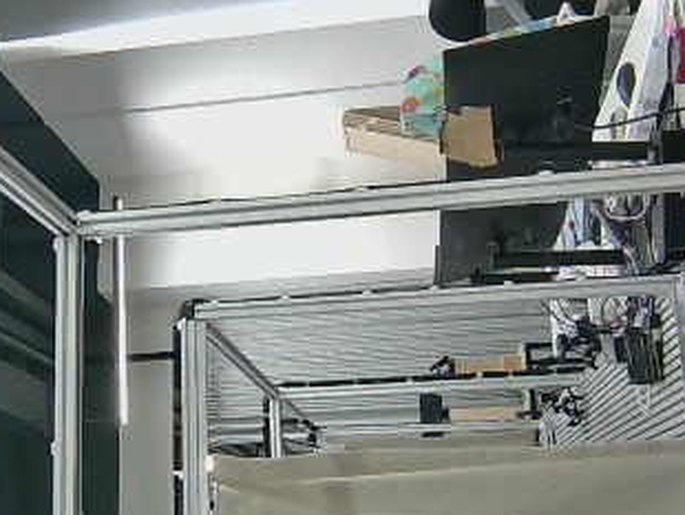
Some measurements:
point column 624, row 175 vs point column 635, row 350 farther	point column 635, row 350
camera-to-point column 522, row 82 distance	217 centimeters
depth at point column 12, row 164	120 centimeters
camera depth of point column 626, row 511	182 centimeters
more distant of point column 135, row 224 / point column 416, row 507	point column 416, row 507
